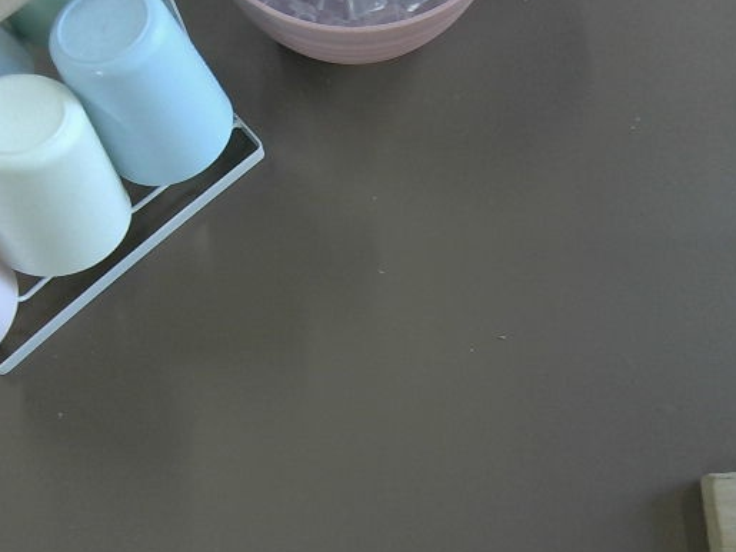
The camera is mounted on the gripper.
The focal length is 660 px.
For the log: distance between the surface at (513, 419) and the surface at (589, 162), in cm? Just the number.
18.5
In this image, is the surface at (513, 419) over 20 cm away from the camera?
yes
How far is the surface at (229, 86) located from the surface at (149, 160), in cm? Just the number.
14.9
